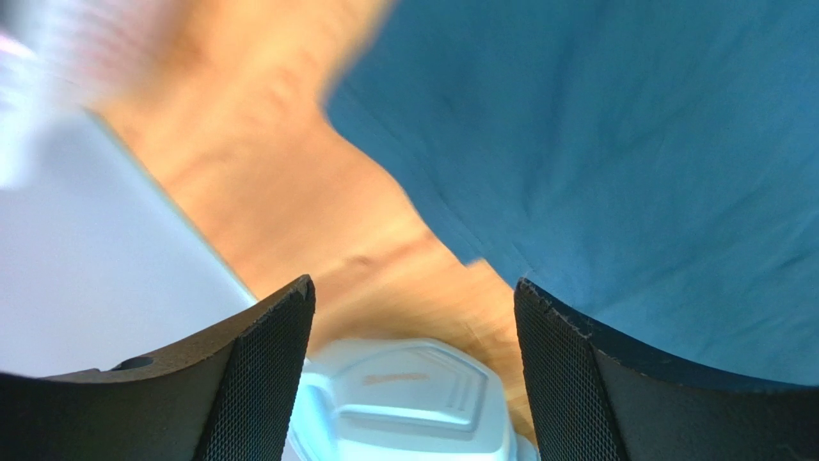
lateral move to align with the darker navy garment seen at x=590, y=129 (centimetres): right: 8
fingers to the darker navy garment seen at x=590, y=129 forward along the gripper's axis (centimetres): 9
